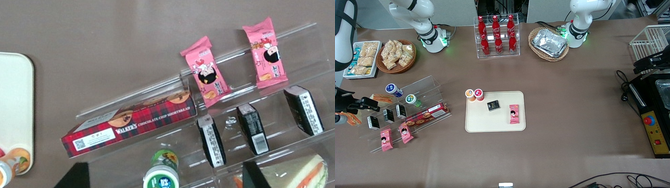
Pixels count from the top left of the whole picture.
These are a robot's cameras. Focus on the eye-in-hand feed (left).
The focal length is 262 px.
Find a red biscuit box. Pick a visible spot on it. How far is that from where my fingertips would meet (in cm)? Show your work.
Where the fingertips would meet: pixel (168, 164), depth ≈ 15.5 cm
Red biscuit box: pixel (131, 125), depth ≈ 45.0 cm
Ahead = object depth - fingertip depth = 45.0 - 15.5 = 29.5 cm
Right of the fingertips ≈ -8.1 cm
Down from the fingertips ≈ 3.4 cm
Distance = √(ahead² + right² + down²) = √(29.5² + (-8.1)² + 3.4²) = 30.8 cm
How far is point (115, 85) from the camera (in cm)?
55.4
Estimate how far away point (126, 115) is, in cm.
44.9
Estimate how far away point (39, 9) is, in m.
0.54
